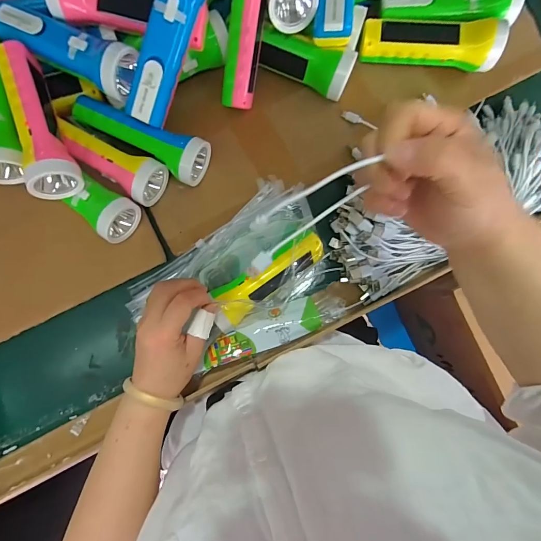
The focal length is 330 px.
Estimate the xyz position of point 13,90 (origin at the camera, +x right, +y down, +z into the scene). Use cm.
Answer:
(-26.6, -18.4, 33.4)

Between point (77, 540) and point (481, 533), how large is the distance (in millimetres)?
340

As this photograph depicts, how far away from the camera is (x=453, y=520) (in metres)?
0.19

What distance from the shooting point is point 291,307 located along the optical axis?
41.9 centimetres

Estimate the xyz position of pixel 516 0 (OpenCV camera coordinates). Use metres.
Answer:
(0.288, -0.317, 0.430)

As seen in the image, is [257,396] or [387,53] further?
[387,53]

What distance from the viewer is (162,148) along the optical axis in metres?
0.38

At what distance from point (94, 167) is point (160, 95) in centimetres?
11.1

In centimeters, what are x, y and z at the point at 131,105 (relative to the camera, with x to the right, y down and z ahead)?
(-15.2, -17.8, 36.0)

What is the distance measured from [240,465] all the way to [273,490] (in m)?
0.04

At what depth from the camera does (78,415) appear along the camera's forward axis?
40.7 centimetres

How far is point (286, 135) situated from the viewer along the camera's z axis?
434 millimetres

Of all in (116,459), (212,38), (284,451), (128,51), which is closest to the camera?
(284,451)

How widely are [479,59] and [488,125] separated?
0.265 ft

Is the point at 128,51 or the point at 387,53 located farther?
the point at 387,53

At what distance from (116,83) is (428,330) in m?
1.08

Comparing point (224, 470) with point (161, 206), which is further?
point (161, 206)

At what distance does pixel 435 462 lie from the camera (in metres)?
0.22

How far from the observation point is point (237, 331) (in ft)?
1.31

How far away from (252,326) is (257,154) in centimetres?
21.7

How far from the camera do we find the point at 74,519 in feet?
1.00

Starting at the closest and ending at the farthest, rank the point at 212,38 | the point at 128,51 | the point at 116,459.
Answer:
the point at 116,459
the point at 128,51
the point at 212,38

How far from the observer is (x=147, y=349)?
1.038ft
